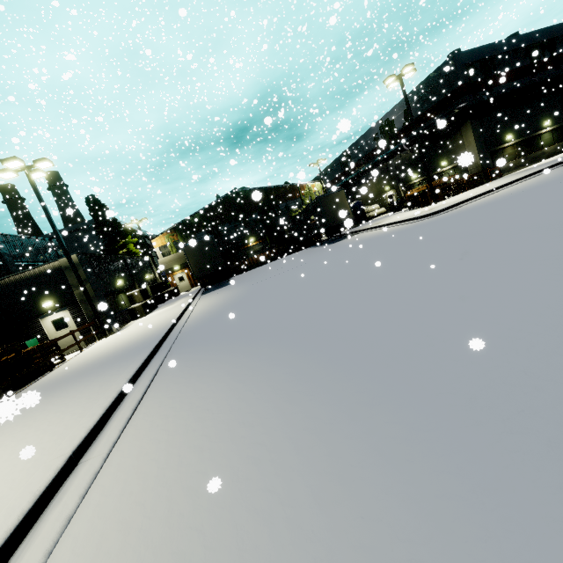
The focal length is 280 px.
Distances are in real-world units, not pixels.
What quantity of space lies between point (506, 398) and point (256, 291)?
39.1 ft

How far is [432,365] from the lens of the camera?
3.26 m

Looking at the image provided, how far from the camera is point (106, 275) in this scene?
62.1ft

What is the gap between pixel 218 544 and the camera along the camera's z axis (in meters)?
2.12

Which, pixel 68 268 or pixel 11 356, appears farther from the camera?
pixel 68 268

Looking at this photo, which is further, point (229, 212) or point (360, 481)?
point (229, 212)

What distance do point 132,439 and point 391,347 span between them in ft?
13.2

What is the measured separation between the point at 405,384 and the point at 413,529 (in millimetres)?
1509

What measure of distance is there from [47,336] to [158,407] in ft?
51.1

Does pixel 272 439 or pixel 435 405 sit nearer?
pixel 435 405

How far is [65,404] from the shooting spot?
20.5ft

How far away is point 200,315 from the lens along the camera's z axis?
13164 millimetres

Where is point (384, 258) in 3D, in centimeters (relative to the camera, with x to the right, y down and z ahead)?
(380, -86, 1034)

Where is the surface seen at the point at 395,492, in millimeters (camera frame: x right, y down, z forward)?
(815, 1507, 2014)

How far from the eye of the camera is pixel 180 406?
4.61 metres

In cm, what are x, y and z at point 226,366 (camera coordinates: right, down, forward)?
(-109, 169, 559)

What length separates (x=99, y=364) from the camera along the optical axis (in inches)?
359

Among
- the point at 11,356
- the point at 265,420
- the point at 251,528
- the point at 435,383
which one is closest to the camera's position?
the point at 251,528

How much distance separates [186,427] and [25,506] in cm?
171

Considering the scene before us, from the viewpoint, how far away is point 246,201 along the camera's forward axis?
37.9 metres

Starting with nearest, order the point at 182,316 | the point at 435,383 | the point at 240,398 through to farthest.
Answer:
the point at 435,383, the point at 240,398, the point at 182,316

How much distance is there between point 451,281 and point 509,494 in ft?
14.8

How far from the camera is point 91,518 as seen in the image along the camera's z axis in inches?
113
